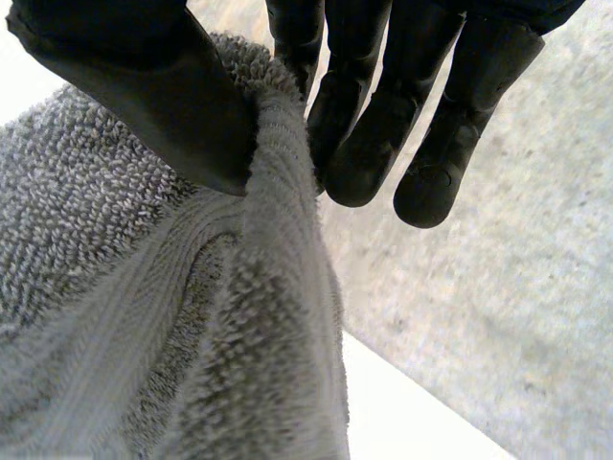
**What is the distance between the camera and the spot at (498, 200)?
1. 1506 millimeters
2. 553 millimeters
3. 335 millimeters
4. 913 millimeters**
2.

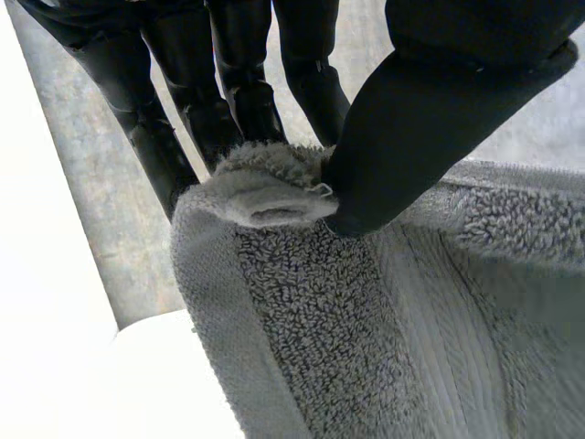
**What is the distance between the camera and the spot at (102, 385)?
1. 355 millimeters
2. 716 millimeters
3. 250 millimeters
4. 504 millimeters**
4.

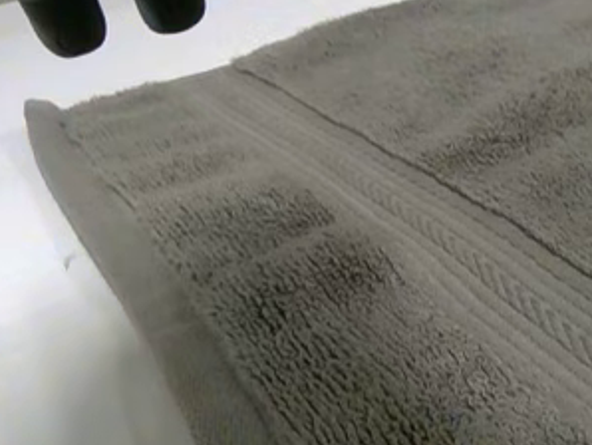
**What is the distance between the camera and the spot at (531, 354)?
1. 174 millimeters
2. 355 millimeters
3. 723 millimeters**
1.

